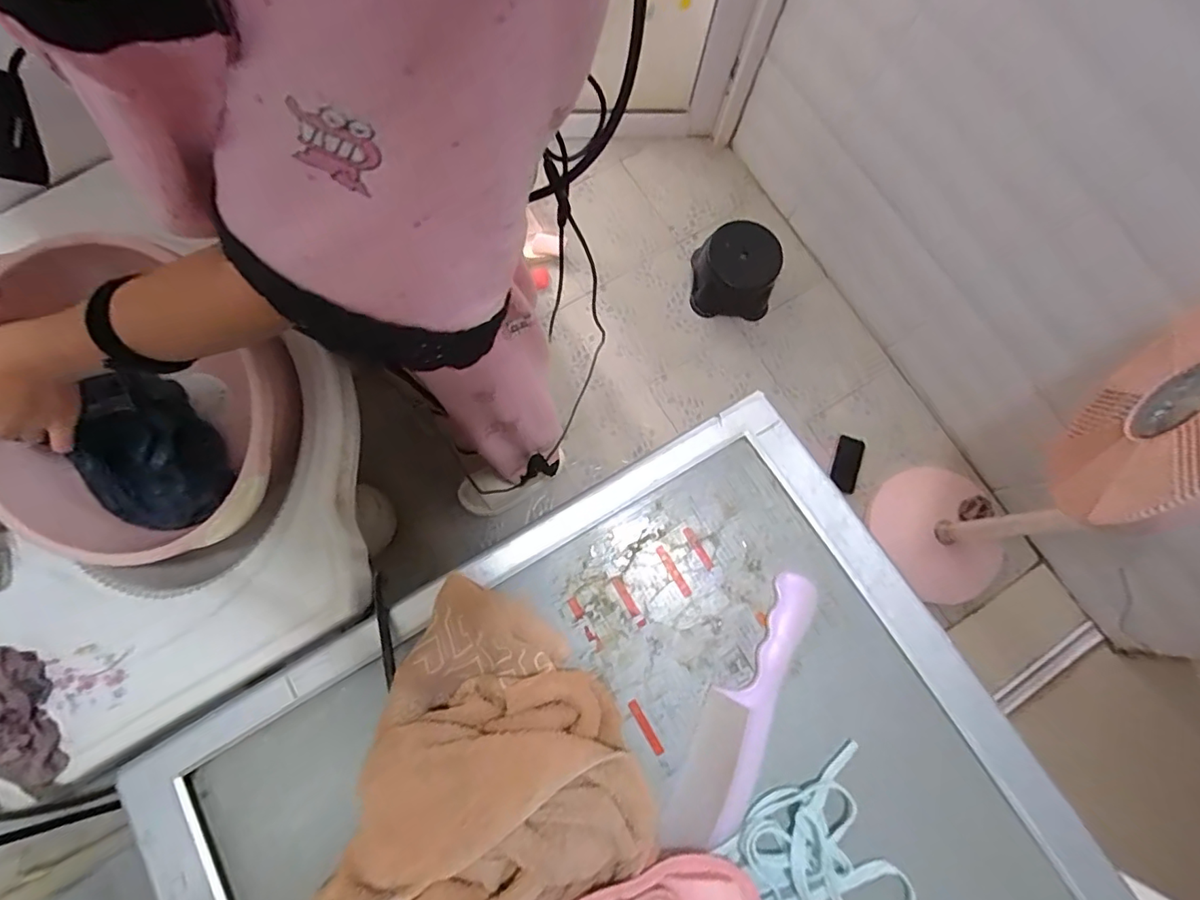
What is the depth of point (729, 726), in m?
0.370
